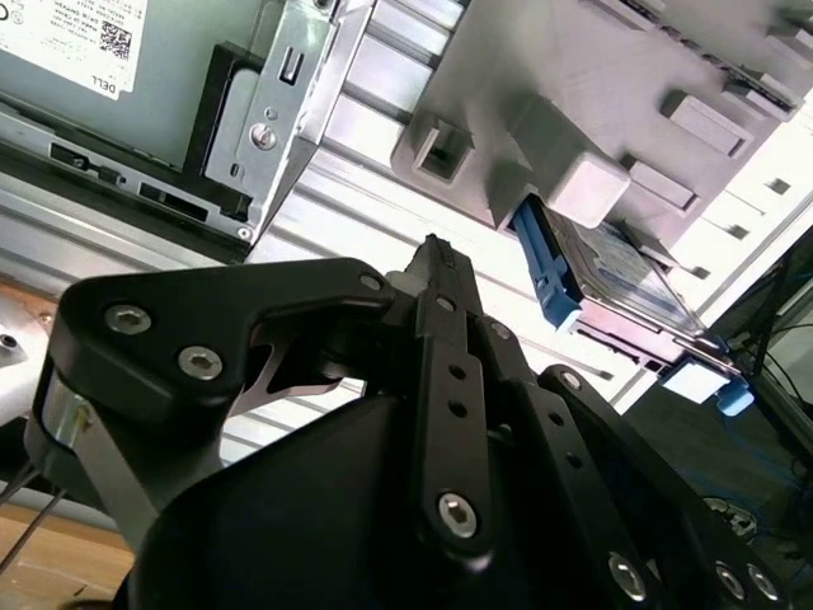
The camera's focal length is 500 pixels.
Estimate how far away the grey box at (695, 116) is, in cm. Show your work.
Physical size ≈ 6.2 cm
Edge pixels: (667, 98), (745, 149)
Size in pixels = sqrt((745 - 667)^2 + (149 - 98)^2) = 93 px
Depth = focal length * physical size / size in pixels = 500 * 6.2 / 93 = 33.3 cm
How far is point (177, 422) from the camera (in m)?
0.070
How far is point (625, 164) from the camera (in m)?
0.341
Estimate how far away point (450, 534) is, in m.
0.061
